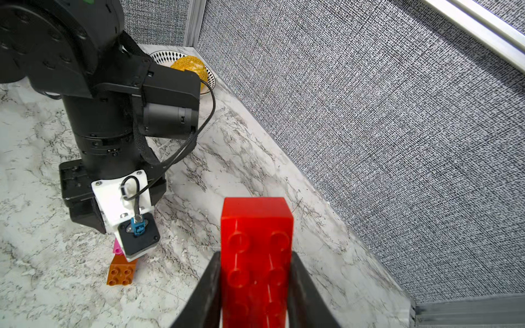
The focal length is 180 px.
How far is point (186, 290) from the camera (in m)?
0.313
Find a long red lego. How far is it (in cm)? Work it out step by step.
Pixel: (256, 220)
Edge pixels: (221, 262), (289, 262)
Size in the image = 289 − 221 = 68 px
Physical size ≈ 3.0 cm
Depth = focal length × physical size ÷ size in the image = 180 × 3.0 ÷ 68 = 7.9 cm
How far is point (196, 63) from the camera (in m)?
0.580
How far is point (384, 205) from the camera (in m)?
0.519
